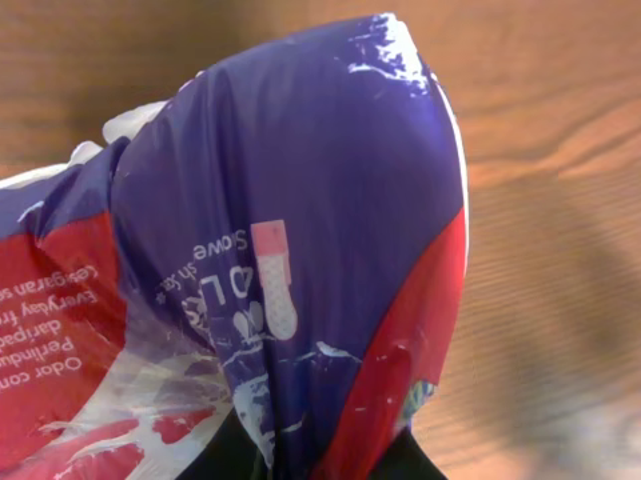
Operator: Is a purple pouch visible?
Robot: Yep
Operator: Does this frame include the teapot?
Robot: Nope
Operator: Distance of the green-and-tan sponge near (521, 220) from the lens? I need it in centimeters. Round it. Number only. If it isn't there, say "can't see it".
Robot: can't see it
